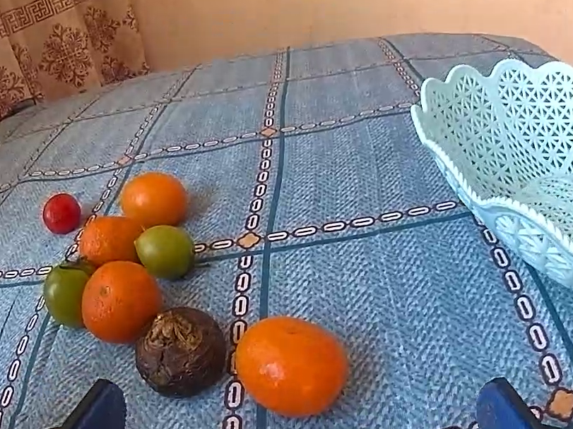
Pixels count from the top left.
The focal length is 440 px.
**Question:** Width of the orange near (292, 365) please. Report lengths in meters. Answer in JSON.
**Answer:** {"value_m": 0.041}

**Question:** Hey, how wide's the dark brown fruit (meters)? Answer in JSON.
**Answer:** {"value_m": 0.035}

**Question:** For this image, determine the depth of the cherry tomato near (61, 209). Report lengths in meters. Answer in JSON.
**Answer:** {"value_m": 0.272}

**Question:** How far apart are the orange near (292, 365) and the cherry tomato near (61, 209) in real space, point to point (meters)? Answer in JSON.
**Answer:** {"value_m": 0.220}

